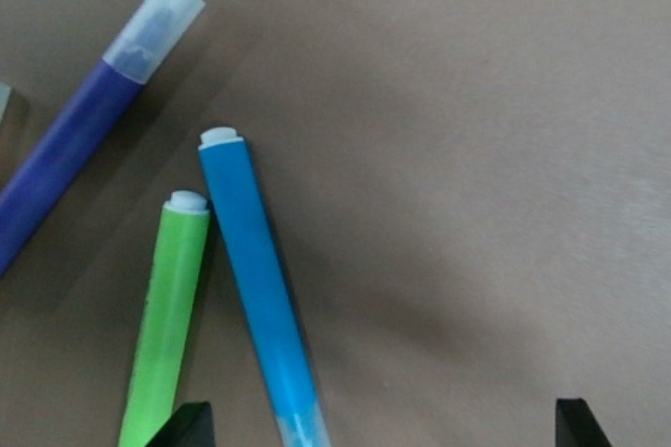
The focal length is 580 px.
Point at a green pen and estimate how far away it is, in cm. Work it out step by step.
Location: (185, 216)
Edge pixels: (141, 328), (185, 337)
Apparent size = √((185 - 141)² + (337 - 328)²) = 45 px
Physical size ≈ 1.4 cm
Distance from the camera = focal length × physical size / apparent size = 580 × 1.4 / 45 = 18.0 cm
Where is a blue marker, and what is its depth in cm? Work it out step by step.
Location: (225, 159)
Edge pixels: (250, 325), (293, 313)
Apparent size = √((293 - 250)² + (325 - 313)²) = 45 px
Physical size ≈ 1.4 cm
Distance from the camera = focal length × physical size / apparent size = 580 × 1.4 / 45 = 18.0 cm
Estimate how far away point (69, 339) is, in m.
0.20
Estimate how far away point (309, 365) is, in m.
0.20
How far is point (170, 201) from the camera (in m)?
0.19
